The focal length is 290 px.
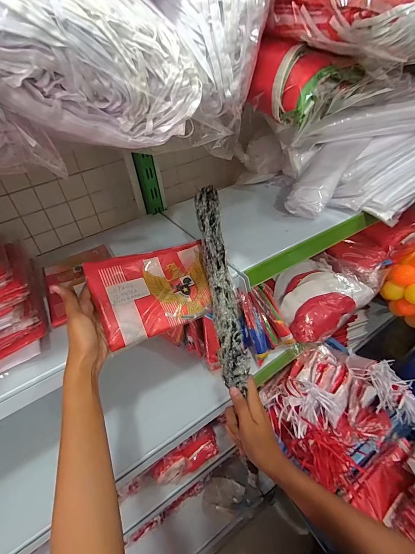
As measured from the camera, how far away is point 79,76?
0.577 ft

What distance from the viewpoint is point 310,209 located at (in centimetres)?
63.9

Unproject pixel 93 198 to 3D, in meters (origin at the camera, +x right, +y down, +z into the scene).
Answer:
(-0.267, -0.184, 0.687)

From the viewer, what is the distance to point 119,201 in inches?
28.23

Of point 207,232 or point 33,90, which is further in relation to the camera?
point 207,232

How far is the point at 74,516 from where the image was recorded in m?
0.309

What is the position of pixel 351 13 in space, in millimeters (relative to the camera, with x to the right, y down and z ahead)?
(106, -195, 218)

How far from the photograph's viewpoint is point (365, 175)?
0.690m

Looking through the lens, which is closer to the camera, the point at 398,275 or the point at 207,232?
the point at 207,232

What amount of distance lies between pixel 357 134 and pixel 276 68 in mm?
642

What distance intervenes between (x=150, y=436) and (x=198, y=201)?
1.845 ft

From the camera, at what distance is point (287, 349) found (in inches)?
30.80

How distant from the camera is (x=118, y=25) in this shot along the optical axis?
174mm

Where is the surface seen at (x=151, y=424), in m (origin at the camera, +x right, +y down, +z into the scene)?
(-0.139, 0.366, 0.731)

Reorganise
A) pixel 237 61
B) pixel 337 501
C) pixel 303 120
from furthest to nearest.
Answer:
pixel 337 501 > pixel 303 120 > pixel 237 61

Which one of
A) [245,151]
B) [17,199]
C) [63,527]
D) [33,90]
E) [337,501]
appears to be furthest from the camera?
[245,151]

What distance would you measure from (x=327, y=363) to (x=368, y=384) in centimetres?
12.0

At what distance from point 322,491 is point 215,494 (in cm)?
85.4

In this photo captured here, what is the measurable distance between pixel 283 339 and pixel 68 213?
23.63 inches

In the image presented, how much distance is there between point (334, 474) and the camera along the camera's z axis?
0.631m

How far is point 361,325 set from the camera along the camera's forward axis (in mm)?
1095

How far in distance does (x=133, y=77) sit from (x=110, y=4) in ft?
0.118

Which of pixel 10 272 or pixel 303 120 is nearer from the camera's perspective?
pixel 303 120
